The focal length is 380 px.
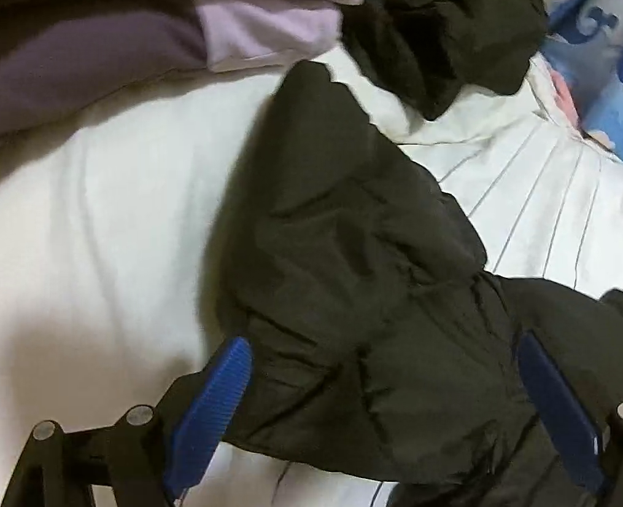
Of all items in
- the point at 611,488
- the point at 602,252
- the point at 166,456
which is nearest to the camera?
the point at 611,488

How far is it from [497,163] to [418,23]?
20.7 centimetres

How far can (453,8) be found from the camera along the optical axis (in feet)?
1.220

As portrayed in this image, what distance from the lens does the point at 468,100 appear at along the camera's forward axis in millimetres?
499

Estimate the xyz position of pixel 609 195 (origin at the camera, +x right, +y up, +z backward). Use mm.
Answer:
(497, 94, -487)

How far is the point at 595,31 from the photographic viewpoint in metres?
0.632

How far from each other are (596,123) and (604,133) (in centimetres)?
3.2

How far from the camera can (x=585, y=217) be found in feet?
1.399

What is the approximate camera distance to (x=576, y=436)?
5.8cm

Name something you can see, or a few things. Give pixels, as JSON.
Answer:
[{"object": "black padded jacket", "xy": [358, 268]}, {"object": "white bed sheet", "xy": [45, 225]}]

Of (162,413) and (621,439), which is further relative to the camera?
(162,413)

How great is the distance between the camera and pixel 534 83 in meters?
0.592

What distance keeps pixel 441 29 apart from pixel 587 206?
33.5cm

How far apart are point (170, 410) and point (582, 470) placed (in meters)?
0.089

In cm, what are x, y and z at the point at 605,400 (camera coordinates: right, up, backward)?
(6.1, -3.3, -5.9)

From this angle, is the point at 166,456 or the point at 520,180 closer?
the point at 166,456

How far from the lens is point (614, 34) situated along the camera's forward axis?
0.594 metres

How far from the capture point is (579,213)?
42.7 cm
